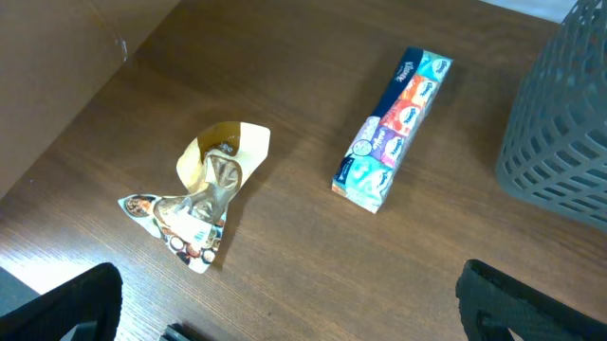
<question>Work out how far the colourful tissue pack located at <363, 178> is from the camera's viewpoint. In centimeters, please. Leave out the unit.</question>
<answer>39.9</answer>
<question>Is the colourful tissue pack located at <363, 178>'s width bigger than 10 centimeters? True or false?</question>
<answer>False</answer>
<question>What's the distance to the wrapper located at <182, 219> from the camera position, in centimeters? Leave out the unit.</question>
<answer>40.7</answer>
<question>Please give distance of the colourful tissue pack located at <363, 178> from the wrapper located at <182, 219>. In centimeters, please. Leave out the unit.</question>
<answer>24.4</answer>
